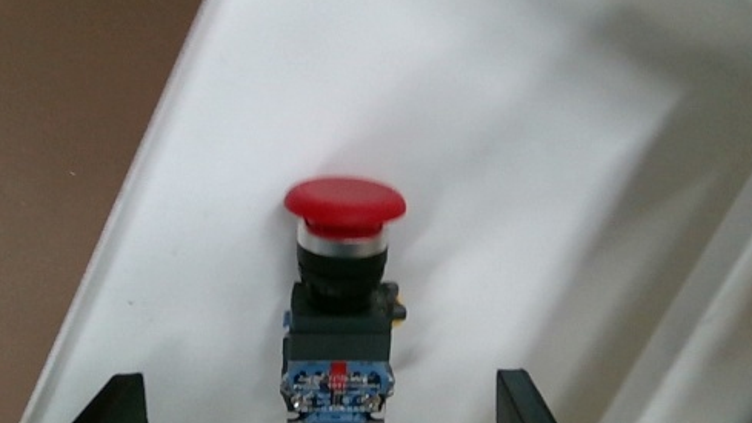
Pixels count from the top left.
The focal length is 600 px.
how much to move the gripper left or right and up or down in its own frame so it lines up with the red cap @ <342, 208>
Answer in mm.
Right 5 millimeters; up 41 millimeters.
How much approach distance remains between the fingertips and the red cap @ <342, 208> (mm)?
About 42 millimeters.
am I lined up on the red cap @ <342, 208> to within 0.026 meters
No.
